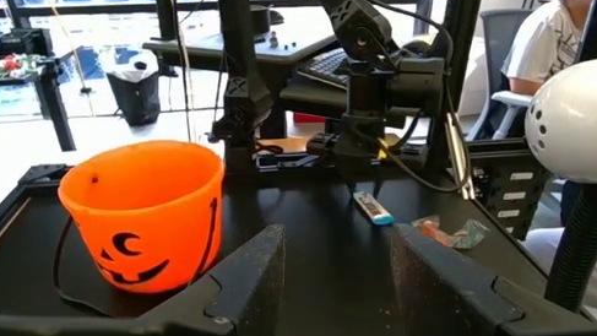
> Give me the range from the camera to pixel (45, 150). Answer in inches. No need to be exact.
108
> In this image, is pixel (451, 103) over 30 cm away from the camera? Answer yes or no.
Yes.
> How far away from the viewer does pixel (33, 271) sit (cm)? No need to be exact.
49
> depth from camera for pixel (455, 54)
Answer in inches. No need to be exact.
25
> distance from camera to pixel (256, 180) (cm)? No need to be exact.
70
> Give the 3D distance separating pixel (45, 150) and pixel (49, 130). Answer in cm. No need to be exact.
40
